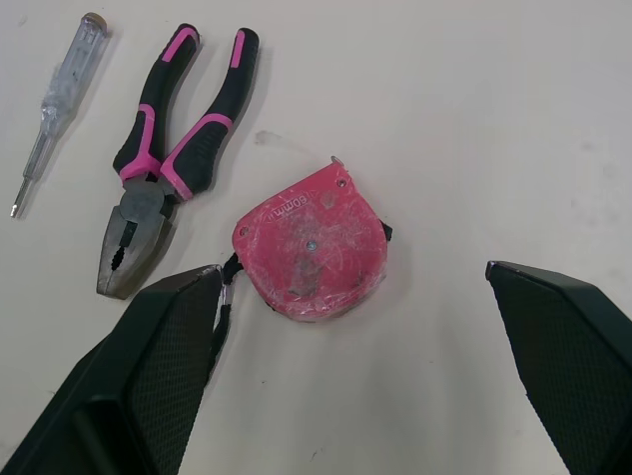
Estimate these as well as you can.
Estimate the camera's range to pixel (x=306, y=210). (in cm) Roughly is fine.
around 16 centimetres

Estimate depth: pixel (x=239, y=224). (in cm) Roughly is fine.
around 16 centimetres

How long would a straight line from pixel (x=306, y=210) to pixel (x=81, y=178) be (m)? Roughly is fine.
around 0.13 metres

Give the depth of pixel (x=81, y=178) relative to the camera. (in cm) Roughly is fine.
around 20 centimetres

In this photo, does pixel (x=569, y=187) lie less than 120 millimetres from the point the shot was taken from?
no

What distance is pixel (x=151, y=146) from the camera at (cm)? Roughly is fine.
around 19 centimetres

